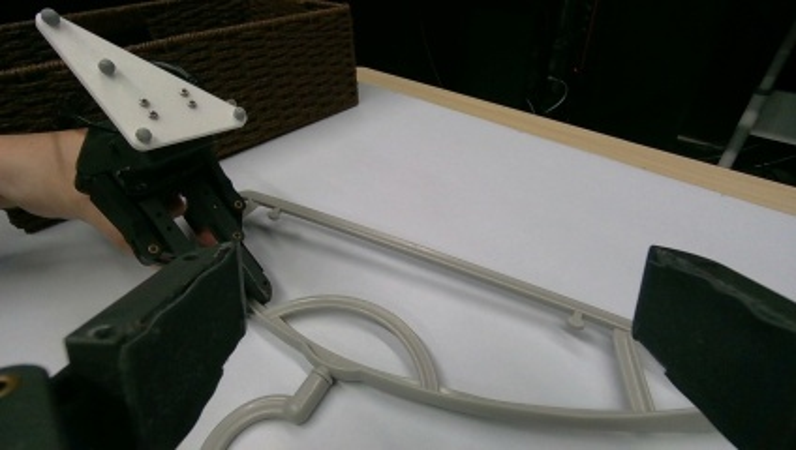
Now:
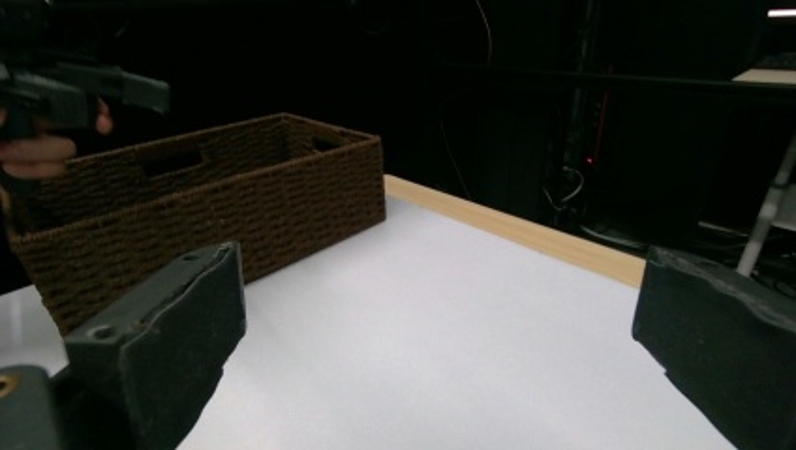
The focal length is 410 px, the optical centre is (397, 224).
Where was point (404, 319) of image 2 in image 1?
[376, 191]
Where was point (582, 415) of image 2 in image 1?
[556, 268]
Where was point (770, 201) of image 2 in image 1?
[752, 108]
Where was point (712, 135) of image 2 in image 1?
[704, 36]
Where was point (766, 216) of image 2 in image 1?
[746, 124]
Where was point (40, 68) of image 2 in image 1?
out of view
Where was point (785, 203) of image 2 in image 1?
[766, 110]
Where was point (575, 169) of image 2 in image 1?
[560, 79]
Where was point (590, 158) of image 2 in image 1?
[576, 67]
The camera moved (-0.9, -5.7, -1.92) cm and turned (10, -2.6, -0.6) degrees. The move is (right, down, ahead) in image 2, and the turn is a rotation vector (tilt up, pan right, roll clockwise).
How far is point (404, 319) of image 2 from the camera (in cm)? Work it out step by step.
Same point in image 1: (376, 191)
Lens distortion: small
With the camera's turn undone = (376, 191) rotated by (-10, 2.6, 0.6) degrees = (395, 263)
Parallax in y = 263 - 319 = -56 px
Pixels from centre = 263 - 224 = 39 px
Depth = (focal length * move down - pixels from centre * move ahead) / parallax = (410 * (-5.7) - 39 * (-1.92)) / (-56) = (-2337 - (-74.88)) / (-56) = -2262.12 / (-56) = 40.4 cm
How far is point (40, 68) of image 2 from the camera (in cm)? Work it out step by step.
Same point in image 1: out of view, so can't triangulate
Estimated depth ~ 31.2 cm
